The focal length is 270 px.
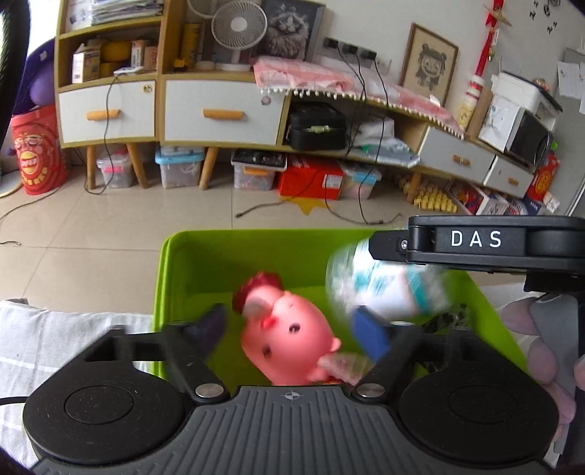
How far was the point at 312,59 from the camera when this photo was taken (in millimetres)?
885

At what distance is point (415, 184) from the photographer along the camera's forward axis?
3.548ft

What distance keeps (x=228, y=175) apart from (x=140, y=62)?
21.81 inches

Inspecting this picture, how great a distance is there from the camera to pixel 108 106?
0.609m

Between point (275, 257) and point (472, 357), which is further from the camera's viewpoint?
point (275, 257)

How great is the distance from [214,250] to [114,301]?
50.3 cm

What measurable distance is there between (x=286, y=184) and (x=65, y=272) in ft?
2.513

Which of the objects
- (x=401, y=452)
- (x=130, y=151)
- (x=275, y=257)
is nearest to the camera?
(x=401, y=452)

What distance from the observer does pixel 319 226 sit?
35.03 inches

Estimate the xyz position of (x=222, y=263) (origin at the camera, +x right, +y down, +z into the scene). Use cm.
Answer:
(-5.4, 1.3, 21.0)

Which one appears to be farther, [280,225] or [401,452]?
[280,225]

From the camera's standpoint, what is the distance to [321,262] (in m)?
0.241

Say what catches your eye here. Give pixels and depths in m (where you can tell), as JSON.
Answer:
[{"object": "grey checked cloth", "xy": [55, 329]}, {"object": "pink pig toy", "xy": [292, 339], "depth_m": 0.130}, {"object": "green bin", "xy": [171, 277], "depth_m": 0.163}, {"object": "jar", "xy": [380, 285]}]

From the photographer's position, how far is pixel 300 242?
221 millimetres

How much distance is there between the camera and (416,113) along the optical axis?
2.698ft

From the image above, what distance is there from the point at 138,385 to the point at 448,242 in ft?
0.349

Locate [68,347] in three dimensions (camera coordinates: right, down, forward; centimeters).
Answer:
(-17.7, 8.0, 15.1)

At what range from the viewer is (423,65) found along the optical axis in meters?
0.927
